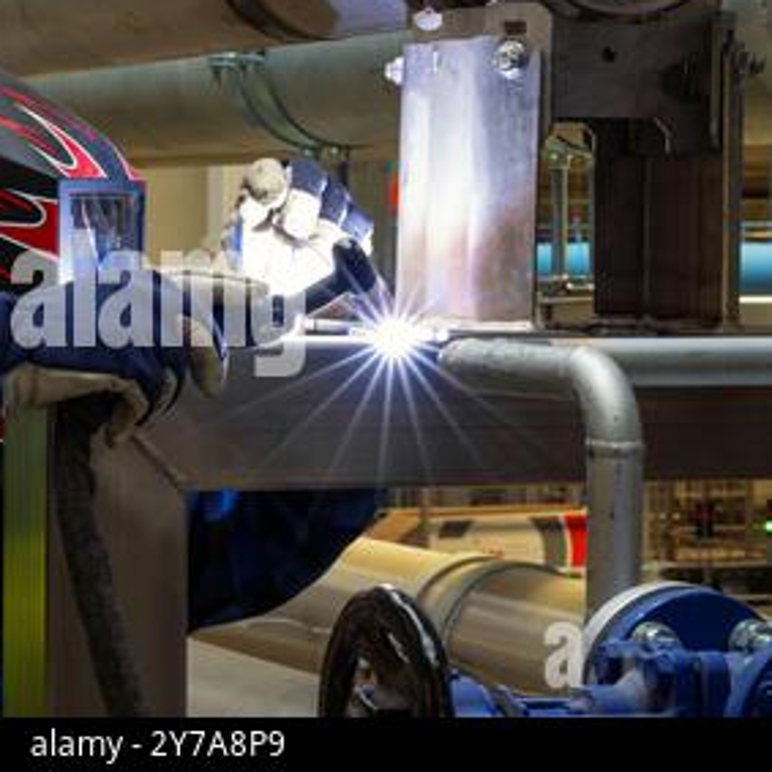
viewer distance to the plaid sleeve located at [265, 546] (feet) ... 12
